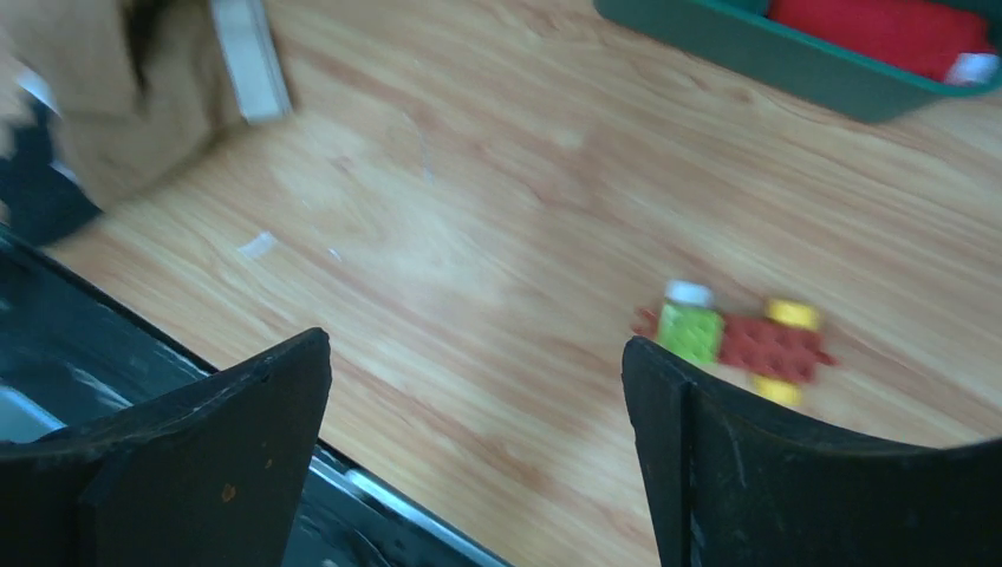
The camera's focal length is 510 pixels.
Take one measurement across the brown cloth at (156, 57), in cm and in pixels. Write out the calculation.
Real size ≈ 14.5 cm
Edge pixels: (55, 103), (215, 32)
Size in the image = √((215 - 55)² + (103 - 32)²) = 175 px
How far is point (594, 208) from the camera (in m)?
0.36
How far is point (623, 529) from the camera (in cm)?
35.5
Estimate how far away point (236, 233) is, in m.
0.42
